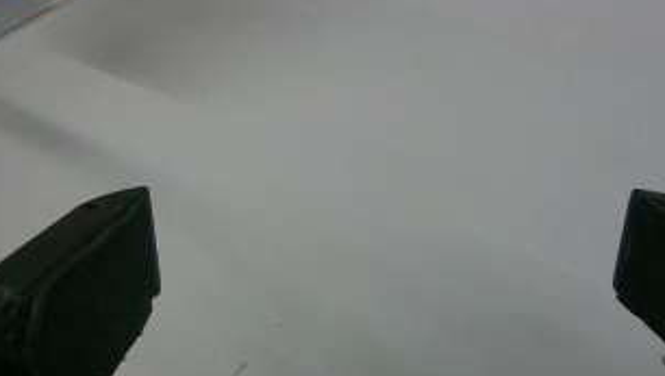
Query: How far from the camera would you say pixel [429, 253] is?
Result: Its depth is about 0.177 meters.
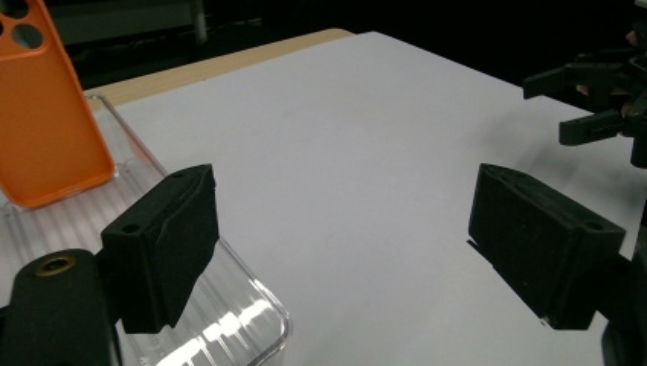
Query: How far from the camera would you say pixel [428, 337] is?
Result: Its depth is about 0.222 meters.
